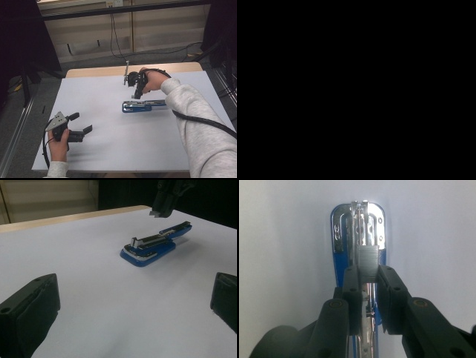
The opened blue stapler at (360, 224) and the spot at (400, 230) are 5.8 cm apart.
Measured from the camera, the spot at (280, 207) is 16.8 cm away.
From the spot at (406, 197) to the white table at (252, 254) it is 17.8 cm.
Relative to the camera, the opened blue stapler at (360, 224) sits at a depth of 14.2 cm.
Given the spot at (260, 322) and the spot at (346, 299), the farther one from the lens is the spot at (260, 322).
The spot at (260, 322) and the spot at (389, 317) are 16.9 cm apart.
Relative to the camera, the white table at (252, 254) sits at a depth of 17.3 cm.
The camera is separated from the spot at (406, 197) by 17.4 cm.
